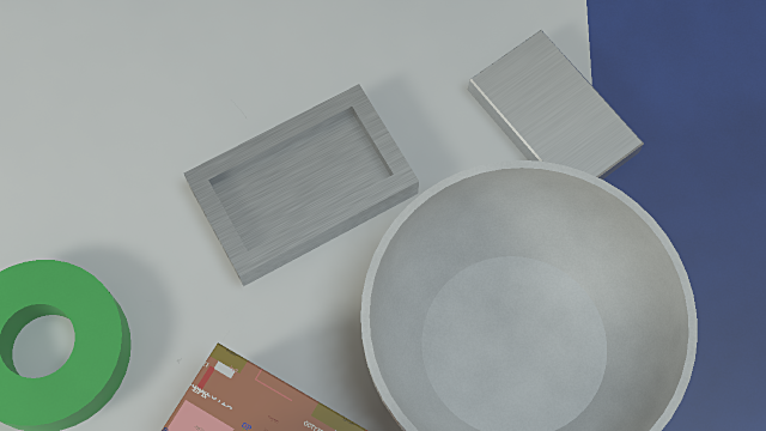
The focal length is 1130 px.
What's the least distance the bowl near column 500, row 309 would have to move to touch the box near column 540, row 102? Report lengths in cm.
1.7 centimetres.
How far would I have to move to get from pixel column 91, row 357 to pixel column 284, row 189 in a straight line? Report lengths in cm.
11.2 centimetres.
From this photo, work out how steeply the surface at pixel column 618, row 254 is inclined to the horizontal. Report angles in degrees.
62 degrees.
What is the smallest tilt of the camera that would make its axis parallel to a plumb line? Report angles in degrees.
19 degrees.
